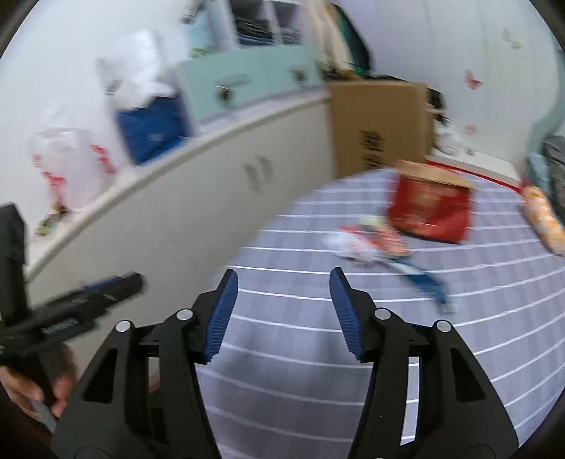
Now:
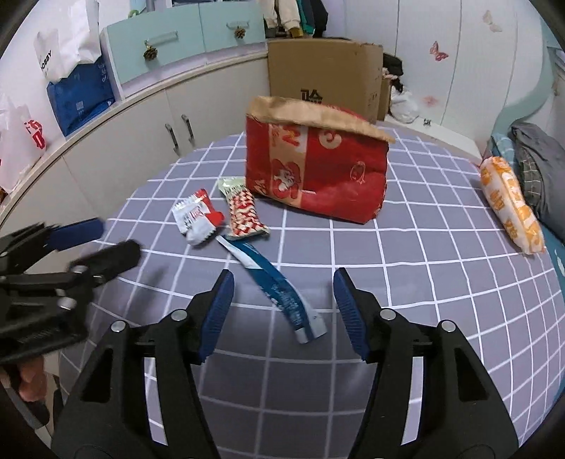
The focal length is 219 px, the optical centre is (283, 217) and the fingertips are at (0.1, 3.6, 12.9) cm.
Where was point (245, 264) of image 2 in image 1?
[411, 273]
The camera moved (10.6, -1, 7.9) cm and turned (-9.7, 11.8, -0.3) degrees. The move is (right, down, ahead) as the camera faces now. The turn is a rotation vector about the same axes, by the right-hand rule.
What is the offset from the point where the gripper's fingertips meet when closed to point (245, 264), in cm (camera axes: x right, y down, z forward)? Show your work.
In image 1: (411, 273)
Lens distortion: too large to triangulate
Depth: about 14.7 cm
Right of the camera = (x - centre x) * depth / focal length = (245 - 283) * 14.7 / 219 = -2.6 cm
Down from the camera = (y - centre y) * depth / focal length = (264 - 217) * 14.7 / 219 = 3.2 cm
From the fingertips = (right, down, depth) - fingertips = (-2.6, 3.2, 14.7) - (0.1, 3.6, 12.9) = (-2.7, -0.4, 1.8) cm
Between the fingers? no
